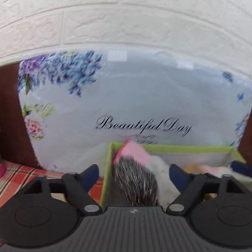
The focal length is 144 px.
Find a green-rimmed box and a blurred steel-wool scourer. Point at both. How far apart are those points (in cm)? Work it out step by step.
Green-rimmed box: pixel (184, 149), depth: about 26.7 cm
Blurred steel-wool scourer: pixel (135, 184), depth: about 19.0 cm
Difference across the image: about 10.3 cm
Depth difference = 26.7 - 19.0 = 7.7 cm
Distance = sqrt(difference across the image^2 + depth difference^2) = sqrt(10.3^2 + 7.7^2) = 12.9 cm
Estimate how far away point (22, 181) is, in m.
0.241
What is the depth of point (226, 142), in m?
0.273
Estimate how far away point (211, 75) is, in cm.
20.6
